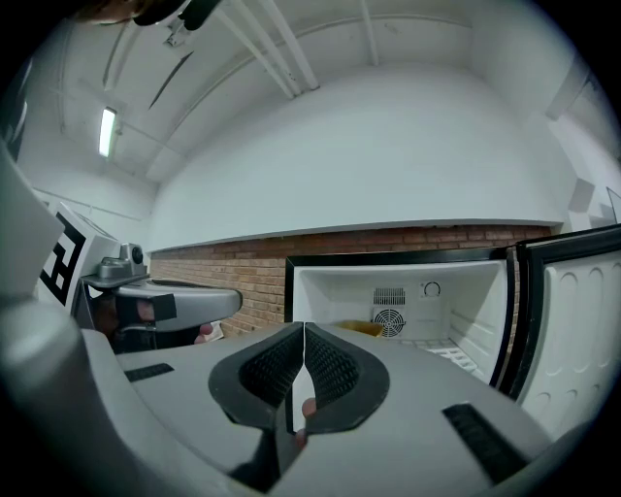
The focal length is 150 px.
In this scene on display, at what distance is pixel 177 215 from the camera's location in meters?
1.53

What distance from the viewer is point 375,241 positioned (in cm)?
74.3

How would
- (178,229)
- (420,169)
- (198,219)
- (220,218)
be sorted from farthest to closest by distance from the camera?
(178,229) > (198,219) > (220,218) > (420,169)

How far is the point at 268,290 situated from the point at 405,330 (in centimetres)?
81.8

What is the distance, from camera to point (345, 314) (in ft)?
1.39

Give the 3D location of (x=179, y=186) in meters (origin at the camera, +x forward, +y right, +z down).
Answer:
(1.728, -2.045, -0.970)

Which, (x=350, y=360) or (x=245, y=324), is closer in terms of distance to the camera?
(x=350, y=360)

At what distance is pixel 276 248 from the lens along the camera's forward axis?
976 mm

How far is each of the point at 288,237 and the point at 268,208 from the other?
230 millimetres

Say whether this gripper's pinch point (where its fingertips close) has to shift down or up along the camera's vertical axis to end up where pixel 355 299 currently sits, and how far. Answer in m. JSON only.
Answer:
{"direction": "down", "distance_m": 0.101}

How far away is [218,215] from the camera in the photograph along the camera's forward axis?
3.620ft

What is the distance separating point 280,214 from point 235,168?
76.5cm

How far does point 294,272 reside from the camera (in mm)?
284

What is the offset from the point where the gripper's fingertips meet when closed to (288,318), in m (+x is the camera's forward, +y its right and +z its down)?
(0.167, -0.035, 0.087)

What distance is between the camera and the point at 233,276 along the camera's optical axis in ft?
3.59

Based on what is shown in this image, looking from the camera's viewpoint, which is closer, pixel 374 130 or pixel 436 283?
pixel 436 283

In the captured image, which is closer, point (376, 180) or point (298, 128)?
point (376, 180)

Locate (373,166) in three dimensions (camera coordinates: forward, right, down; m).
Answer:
(0.682, 0.336, -0.438)

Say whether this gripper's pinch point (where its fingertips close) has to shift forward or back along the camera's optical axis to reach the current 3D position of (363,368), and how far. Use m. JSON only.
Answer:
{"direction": "back", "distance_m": 0.052}

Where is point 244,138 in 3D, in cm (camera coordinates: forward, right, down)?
(118.8, -66.1, -111.0)

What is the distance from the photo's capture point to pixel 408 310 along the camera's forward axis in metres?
0.35

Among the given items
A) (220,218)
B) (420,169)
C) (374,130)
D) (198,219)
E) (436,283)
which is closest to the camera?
(436,283)

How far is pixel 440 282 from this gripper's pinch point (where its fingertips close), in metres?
0.43

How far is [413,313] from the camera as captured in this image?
343 millimetres

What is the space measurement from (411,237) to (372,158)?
18.64 inches

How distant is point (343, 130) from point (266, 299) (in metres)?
1.23

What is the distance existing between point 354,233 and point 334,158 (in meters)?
0.46
